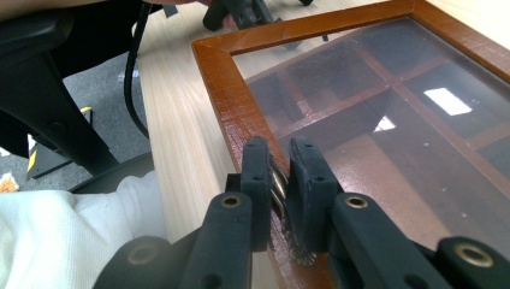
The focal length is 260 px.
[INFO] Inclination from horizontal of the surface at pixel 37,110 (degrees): 89
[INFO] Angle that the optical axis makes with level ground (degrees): 55
